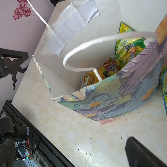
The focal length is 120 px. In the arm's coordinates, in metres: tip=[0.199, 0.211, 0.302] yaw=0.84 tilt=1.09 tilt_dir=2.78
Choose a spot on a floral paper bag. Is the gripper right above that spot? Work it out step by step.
Floral paper bag: at (106, 98)
Spot straight below the gripper: (131, 144)
Gap right in the image ≈ 0.014 m, ignoring height (the point only appears left of the landing spot because of the viewpoint)
Gap up in the image ≈ 0.055 m
Image right, in the arm's axes = (cos(yaw), sin(yaw)) = (cos(0.84), sin(0.84)) = (0.667, 0.745)
Image up, in the arm's axes = (-sin(yaw), cos(yaw)) = (-0.745, 0.667)
Move = gap right × image right + gap up × image up = 0.014 × (0.667, 0.745) + 0.055 × (-0.745, 0.667) = (-0.032, 0.047) m
New position = tip + move = (0.199, 0.211) + (-0.032, 0.047) = (0.167, 0.258) m
Length of the move = √((-0.032)² + 0.047²) = 0.057 m
Lined up (within 0.02 m)? 0.057 ≥ 0.02, so no
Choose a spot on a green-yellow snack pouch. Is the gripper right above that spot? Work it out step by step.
Green-yellow snack pouch: at (129, 46)
Spot straight below the gripper: (131, 144)
Gap right in the image ≈ 0.062 m
Gap up in the image ≈ 0.191 m
Image right, in the arm's axes = (cos(yaw), sin(yaw)) = (cos(0.84), sin(0.84)) = (0.667, 0.745)
Image up, in the arm's axes = (-sin(yaw), cos(yaw)) = (-0.745, 0.667)
Move = gap right × image right + gap up × image up = 0.062 × (0.667, 0.745) + 0.191 × (-0.745, 0.667) = (-0.101, 0.174) m
New position = tip + move = (0.199, 0.211) + (-0.101, 0.174) = (0.098, 0.385) m
Length of the move = √((-0.101)² + 0.174²) = 0.201 m
Lined up (within 0.02 m)? 0.201 ≥ 0.02, so no
